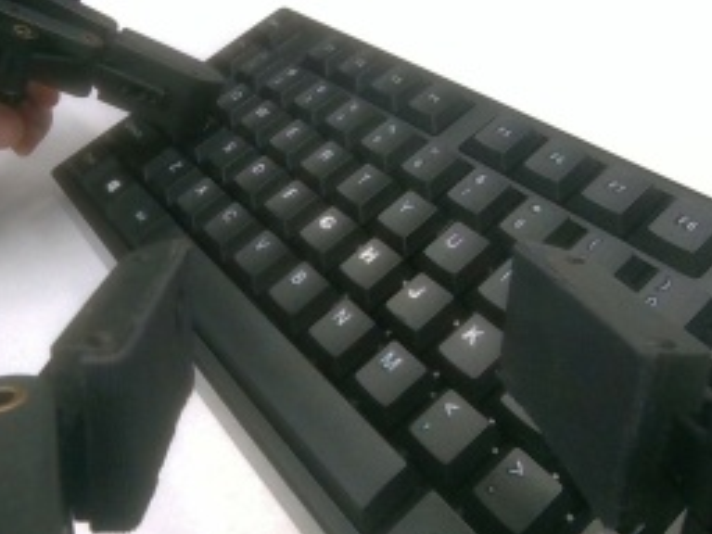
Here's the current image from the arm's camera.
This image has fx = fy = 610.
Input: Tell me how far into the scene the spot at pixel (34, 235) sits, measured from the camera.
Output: 235 mm
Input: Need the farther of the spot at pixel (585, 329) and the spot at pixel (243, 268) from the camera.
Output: The spot at pixel (243, 268)
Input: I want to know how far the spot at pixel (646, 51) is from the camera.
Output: 234 mm
